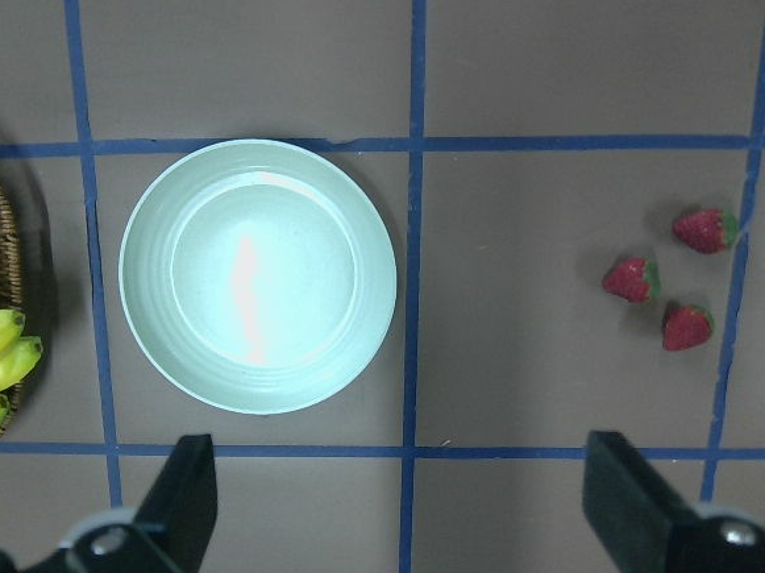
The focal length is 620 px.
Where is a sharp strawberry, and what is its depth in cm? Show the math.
Location: (687, 327)
Edges: (687, 306), (687, 348)
Span in the image = 348 - 306 = 42 px
Physical span ~ 3.0 cm
Distance = focal length * physical span / span in the image = 620 * 3.0 / 42 = 44.3 cm
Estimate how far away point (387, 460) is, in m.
0.490
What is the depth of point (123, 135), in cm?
44.0
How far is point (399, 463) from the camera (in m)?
0.490
